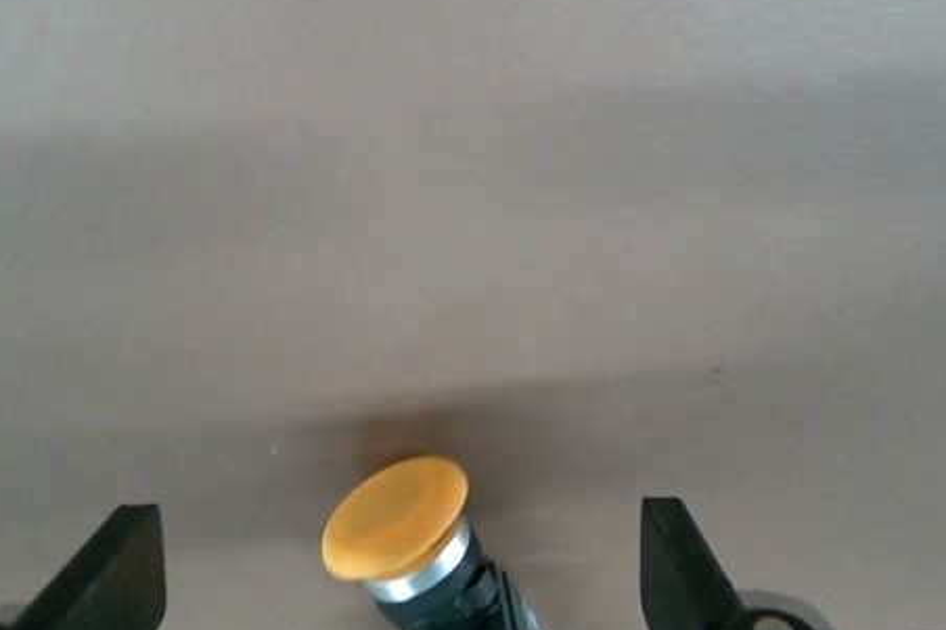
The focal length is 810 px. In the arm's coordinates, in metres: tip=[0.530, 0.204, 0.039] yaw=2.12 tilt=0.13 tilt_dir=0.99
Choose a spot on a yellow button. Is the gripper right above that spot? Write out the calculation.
Yellow button: at (398, 520)
Spot straight below the gripper: (408, 411)
Offset right in the image ≈ -0.003 m
Offset up in the image ≈ -0.018 m
Image right, in the arm's axes = (cos(yaw), sin(yaw)) = (cos(2.12), sin(2.12)) = (-0.522, 0.853)
Image up, in the arm's axes = (-sin(yaw), cos(yaw)) = (-0.853, -0.522)
Move = offset right × image right + offset up × image up = -0.003 × (-0.522, 0.853) + (-0.018) × (-0.853, -0.522) = (0.017, 0.007) m
New position = tip + move = (0.530, 0.204) + (0.017, 0.007) = (0.547, 0.211) m
Length of the move = √(0.017² + 0.007²) = 0.018 m
Lined up (within 0.02 m)? 0.018 < 0.02, so yes
